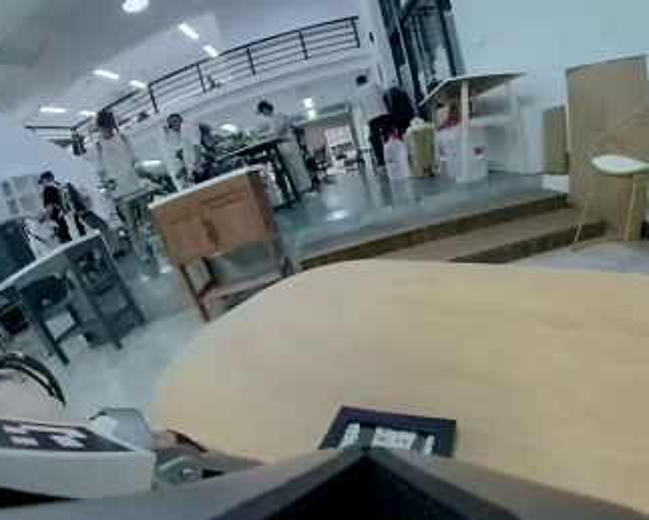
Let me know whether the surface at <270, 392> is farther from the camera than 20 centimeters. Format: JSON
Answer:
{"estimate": true}
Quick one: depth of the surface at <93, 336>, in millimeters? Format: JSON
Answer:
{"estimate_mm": 2260}
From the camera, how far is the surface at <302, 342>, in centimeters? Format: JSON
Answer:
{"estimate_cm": 45.0}
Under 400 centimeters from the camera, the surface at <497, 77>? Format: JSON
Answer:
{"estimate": true}
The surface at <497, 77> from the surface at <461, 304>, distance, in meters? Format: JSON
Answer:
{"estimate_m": 2.113}
